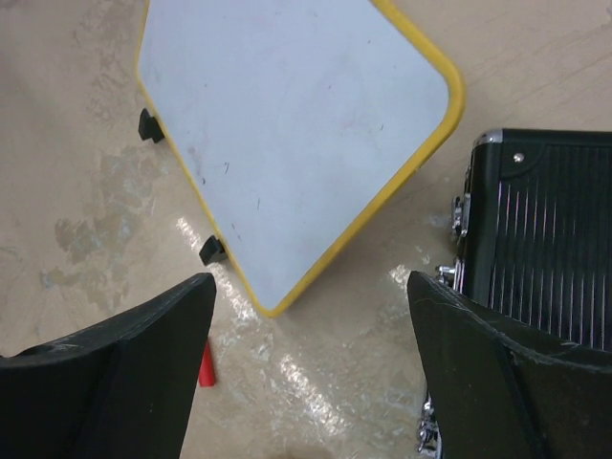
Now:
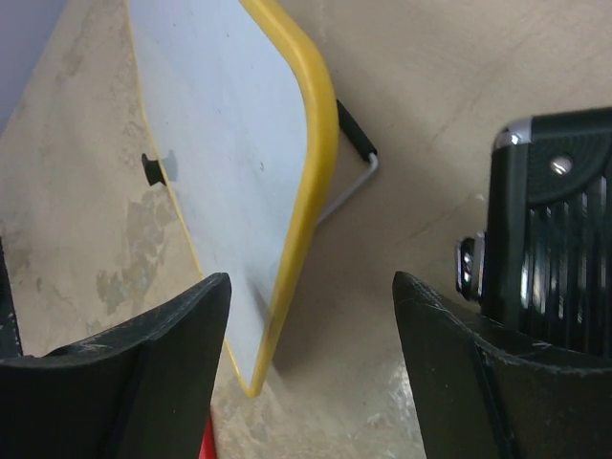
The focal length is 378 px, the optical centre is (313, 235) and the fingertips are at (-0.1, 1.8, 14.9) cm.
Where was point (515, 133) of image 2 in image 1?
[492, 136]
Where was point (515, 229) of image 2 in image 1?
[491, 191]
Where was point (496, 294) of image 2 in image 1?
[477, 232]
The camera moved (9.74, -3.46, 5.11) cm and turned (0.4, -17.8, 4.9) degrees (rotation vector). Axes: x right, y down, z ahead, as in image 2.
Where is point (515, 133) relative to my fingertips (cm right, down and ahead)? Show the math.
Match in image 1: (492, 136)
Lens distortion: small
With the camera's turn undone = (492, 136) rotated by (-0.4, 17.8, -4.9) degrees = (654, 92)
Shift in x = 654 - 515 = 139 px
Pixels from centre = 654 - 313 = 341 px
Depth = (focal length · move right - pixels from centre · move ahead) / shift = (378 · 9.74 - 341 · 5.11) / 139 = (3681.72 - 1742.51) / 139 = 1939.21 / 139 = 14.0 cm
Right of the camera = (x - centre x) · depth / focal length = (515 - 313) · 14.0 / 378 = 7.5 cm
Down from the camera = (y - centre y) · depth / focal length = (133 - 235) · 14.0 / 378 = -3.8 cm
From the fingertips = (right, down, depth) - fingertips = (7.5, -3.8, 14.0) - (-0.1, 1.8, 14.9) = (7.6, -5.6, -0.9) cm
Is that point where the fingertips would close? no
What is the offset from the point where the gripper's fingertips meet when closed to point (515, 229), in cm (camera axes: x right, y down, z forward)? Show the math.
Match in image 1: (491, 191)
Lens distortion: small
With the camera's turn undone = (491, 191) rotated by (-0.4, 17.8, -4.9) degrees = (659, 159)
Shift in x = 659 - 515 = 144 px
Pixels from centre = 659 - 313 = 346 px
Depth = (focal length · move right - pixels from centre · move ahead) / shift = (378 · 9.74 - 346 · 5.11) / 144 = (3681.72 - 1768.06) / 144 = 1913.66 / 144 = 13.3 cm
Right of the camera = (x - centre x) · depth / focal length = (515 - 313) · 13.3 / 378 = 7.1 cm
Down from the camera = (y - centre y) · depth / focal length = (229 - 235) · 13.3 / 378 = -0.2 cm
From the fingertips = (right, down, depth) - fingertips = (7.1, -0.2, 13.3) - (-0.1, 1.8, 14.9) = (7.2, -2.0, -1.6) cm
Is that point where the fingertips would close? no
